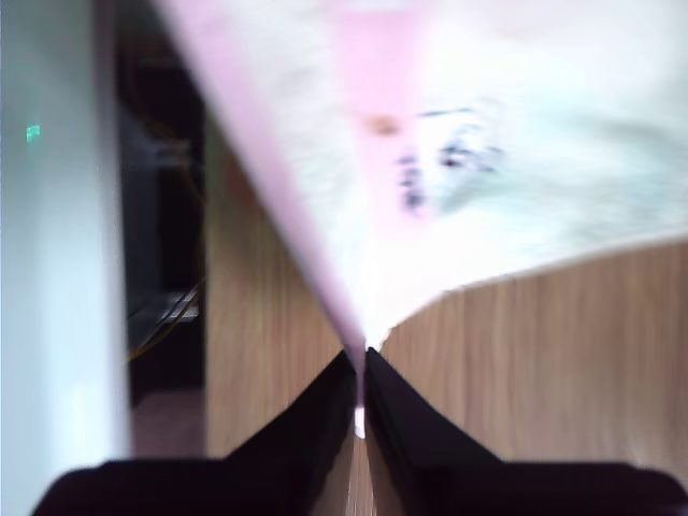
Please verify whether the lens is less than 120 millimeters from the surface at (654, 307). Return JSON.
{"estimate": false}
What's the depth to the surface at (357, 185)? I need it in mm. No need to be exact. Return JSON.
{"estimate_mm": 163}
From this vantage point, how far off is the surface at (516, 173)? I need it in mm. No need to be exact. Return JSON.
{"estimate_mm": 167}
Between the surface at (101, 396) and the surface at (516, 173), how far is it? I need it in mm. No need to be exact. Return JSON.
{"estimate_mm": 159}
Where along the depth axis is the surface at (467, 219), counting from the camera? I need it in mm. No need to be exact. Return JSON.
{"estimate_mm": 167}
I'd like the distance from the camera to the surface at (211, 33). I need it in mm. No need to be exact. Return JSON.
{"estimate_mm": 160}
